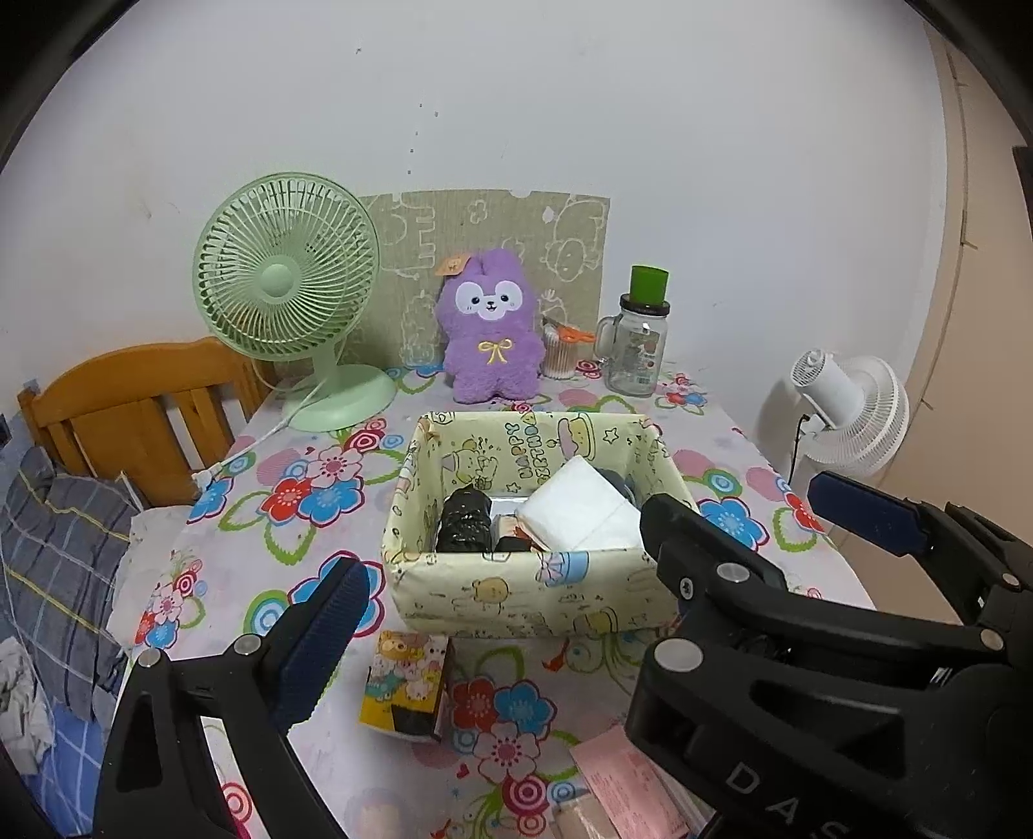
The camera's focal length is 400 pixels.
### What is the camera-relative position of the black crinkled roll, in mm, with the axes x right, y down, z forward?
-46, 62, 304

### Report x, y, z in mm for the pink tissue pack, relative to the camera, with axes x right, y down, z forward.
65, 198, 167

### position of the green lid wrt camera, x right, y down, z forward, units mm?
171, -220, 480

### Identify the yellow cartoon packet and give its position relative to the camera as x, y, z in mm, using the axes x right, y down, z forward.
-72, 146, 209

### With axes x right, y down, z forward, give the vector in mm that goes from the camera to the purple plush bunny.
-37, -157, 499

